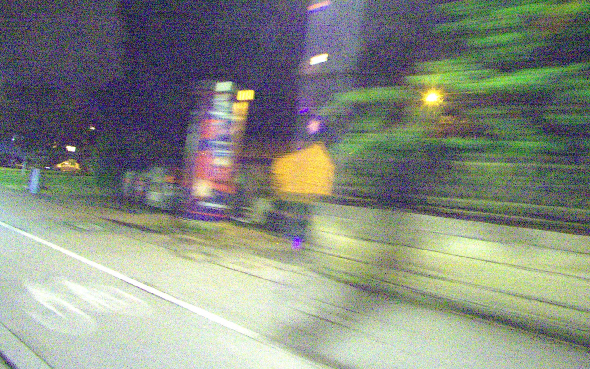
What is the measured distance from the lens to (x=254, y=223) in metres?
12.6

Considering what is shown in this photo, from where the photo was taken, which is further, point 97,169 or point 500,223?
point 97,169

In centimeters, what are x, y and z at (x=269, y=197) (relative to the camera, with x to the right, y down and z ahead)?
(-103, 51, 1256)

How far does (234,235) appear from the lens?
9422mm

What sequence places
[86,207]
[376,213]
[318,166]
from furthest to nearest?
[86,207] → [376,213] → [318,166]

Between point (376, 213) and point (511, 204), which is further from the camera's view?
point (376, 213)

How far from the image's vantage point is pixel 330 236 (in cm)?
584

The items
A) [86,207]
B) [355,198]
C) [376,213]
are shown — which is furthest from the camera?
[86,207]

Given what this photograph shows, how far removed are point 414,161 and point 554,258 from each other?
2408mm

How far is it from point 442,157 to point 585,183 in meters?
1.90

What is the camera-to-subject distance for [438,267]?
16.0 feet

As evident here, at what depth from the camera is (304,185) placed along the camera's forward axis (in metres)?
16.0

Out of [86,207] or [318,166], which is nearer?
[318,166]

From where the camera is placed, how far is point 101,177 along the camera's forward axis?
1699cm

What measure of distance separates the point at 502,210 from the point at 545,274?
0.96 meters

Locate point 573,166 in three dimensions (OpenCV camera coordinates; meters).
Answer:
(4.08, -0.25, 4.65)

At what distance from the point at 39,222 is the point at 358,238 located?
7.50 meters

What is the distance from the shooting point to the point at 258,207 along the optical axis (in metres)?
12.6

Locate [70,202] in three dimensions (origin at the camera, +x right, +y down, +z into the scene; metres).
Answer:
(-8.93, 0.68, 12.42)

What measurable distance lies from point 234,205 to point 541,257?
12199 mm

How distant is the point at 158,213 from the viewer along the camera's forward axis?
12214 millimetres

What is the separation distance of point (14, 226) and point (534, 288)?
31.3 feet

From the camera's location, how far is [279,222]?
11.5 metres
